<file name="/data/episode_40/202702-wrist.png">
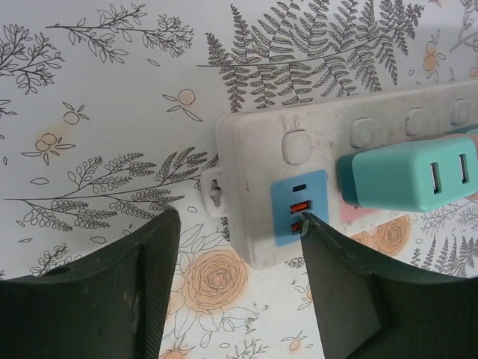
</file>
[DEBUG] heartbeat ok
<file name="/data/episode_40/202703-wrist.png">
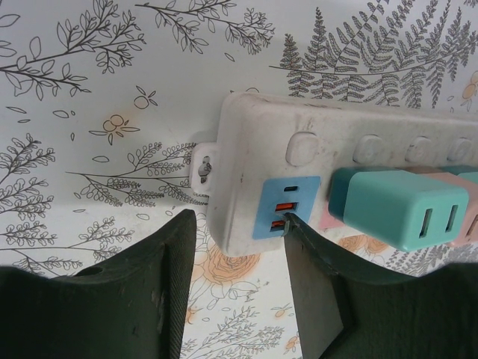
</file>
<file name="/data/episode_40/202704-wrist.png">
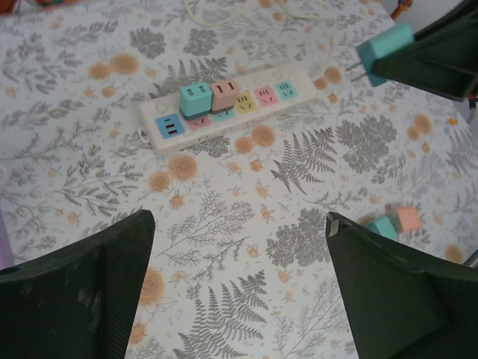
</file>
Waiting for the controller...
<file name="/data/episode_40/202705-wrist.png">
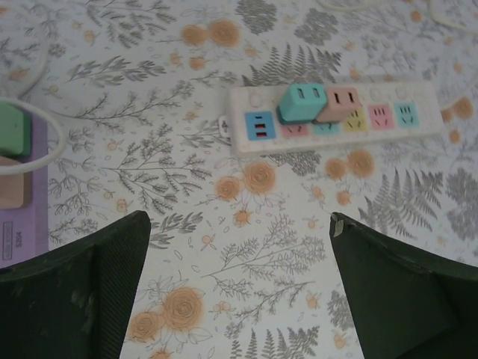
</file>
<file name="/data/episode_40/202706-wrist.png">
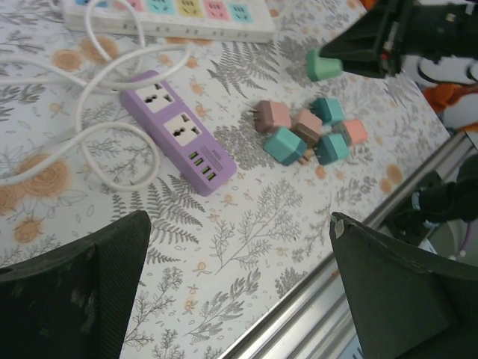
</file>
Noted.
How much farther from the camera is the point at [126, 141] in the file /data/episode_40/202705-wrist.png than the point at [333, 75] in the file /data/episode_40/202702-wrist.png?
15.5 centimetres
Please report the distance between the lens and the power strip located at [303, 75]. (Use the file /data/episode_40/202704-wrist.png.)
around 51.9 centimetres
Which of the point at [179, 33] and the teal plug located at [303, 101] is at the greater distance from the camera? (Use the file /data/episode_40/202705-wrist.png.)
the point at [179, 33]
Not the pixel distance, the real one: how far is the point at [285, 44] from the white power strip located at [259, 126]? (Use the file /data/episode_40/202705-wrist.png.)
around 14.3 centimetres
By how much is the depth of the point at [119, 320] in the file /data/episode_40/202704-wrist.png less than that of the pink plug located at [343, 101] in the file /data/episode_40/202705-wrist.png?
20.9 centimetres
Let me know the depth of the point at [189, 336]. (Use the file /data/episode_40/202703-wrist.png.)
around 20.8 centimetres
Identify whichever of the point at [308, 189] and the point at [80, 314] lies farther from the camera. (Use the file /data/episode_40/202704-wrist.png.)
the point at [308, 189]
